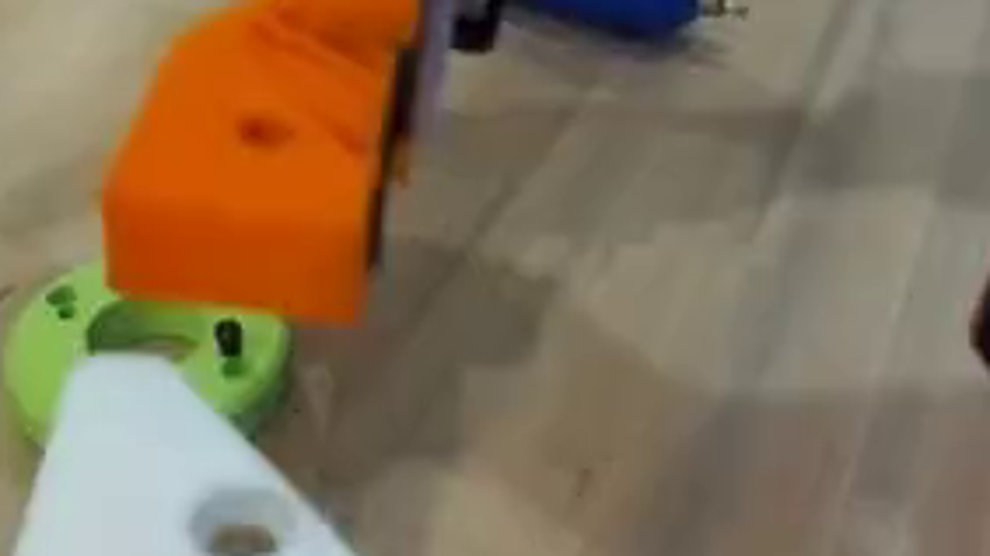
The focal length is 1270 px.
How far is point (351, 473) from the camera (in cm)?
38.1
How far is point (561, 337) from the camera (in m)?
0.428
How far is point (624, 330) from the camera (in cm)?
43.2
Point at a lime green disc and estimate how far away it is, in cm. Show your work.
Location: (78, 319)
Endpoints: (4, 357), (287, 343)
Span in pixels = sqrt((287 - 4)**2 + (357 - 343)**2) = 283 px
True span ~ 8.7 cm
Distance from the camera = focal length * true span / span in pixels = 1270 * 8.7 / 283 = 39.0 cm
